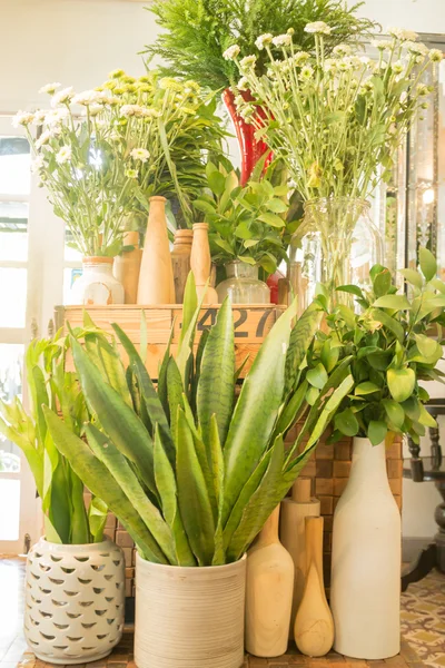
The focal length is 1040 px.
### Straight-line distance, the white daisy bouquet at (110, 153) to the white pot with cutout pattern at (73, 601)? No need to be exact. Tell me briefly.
Around 0.9 m.

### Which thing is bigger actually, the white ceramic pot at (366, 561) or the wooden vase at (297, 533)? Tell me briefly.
The white ceramic pot.

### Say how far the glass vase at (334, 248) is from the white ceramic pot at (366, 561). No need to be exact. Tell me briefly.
Somewhere around 0.6 m.

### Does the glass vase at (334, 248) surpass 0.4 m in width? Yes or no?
no

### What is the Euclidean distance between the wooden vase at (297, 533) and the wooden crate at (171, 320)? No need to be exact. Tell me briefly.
roughly 0.5 m

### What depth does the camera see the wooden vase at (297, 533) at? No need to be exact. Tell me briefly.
1.9 m.

